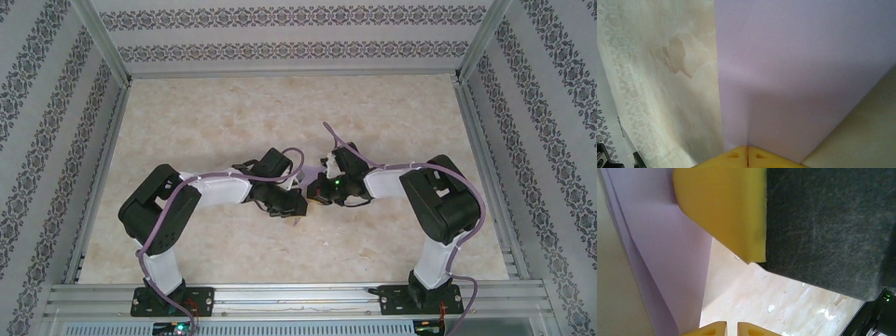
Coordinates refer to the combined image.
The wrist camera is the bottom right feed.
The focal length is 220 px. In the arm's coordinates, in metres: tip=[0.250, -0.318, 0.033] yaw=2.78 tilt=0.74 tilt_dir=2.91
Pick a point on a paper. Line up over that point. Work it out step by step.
Paper: at (646, 202)
Spot straight below the gripper: (707, 313)
Offset right in the picture ≈ -0.022 m
Offset up in the picture ≈ 0.056 m
Picture right, in the arm's axes = (cos(yaw), sin(yaw)) = (cos(2.78), sin(2.78)) = (-0.935, 0.354)
Picture up, in the arm's axes = (-sin(yaw), cos(yaw)) = (-0.354, -0.935)
Move = offset right * picture right + offset up * picture up = -0.022 * (-0.935, 0.354) + 0.056 * (-0.354, -0.935) = (0.001, -0.060) m
Target = tip + move = (0.250, -0.318) + (0.001, -0.060) = (0.251, -0.378) m
Length of the move = sqrt(0.001^2 + (-0.060)^2) = 0.060 m
Already lined up (within 0.02 m)? 0.060 >= 0.02, so no
